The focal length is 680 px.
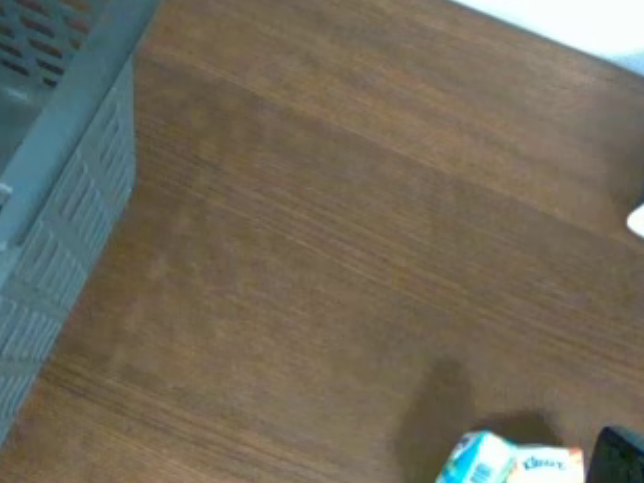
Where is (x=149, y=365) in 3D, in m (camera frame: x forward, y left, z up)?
(0.487, 0.127, -0.091)

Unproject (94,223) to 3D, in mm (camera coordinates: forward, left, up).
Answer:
(402, 139, 11)

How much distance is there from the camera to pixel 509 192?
556 mm

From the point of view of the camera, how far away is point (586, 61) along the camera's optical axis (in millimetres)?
594

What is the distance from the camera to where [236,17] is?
1.855 feet

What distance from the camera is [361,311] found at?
0.517 meters

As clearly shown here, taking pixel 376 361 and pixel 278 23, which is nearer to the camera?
pixel 376 361

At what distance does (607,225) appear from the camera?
1.836 feet

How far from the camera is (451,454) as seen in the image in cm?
49.9

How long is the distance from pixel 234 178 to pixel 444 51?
0.693 feet

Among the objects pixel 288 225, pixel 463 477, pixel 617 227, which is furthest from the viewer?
pixel 617 227

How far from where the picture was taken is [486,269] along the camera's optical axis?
53.8 cm

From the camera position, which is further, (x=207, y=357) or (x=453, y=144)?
(x=453, y=144)

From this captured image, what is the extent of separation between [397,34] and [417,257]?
0.194 metres

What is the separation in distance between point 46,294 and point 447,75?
37.4 centimetres

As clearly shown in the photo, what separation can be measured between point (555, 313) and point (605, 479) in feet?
1.525

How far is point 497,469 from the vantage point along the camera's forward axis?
452 mm

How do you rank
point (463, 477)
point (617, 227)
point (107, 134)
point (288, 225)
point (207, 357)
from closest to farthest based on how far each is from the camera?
point (107, 134) → point (463, 477) → point (207, 357) → point (288, 225) → point (617, 227)

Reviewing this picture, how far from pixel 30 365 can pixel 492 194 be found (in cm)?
36.8

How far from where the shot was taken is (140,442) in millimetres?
473

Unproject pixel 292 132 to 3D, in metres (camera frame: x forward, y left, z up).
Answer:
(0.546, 0.025, 0.088)

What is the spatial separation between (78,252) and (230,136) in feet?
0.613
